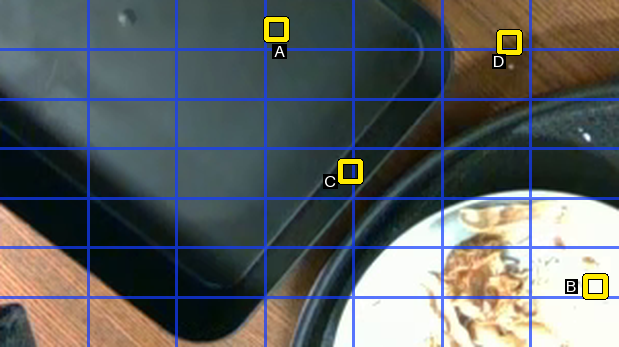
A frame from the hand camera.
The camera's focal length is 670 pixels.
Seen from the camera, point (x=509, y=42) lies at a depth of 12.4 in.
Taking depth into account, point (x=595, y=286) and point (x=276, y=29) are 8.0 in apart.
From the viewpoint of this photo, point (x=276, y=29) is 12.7 in away.
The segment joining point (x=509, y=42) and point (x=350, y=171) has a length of 3.9 in.
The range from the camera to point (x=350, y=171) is 13.1 in.
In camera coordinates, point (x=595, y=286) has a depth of 13.0 in.
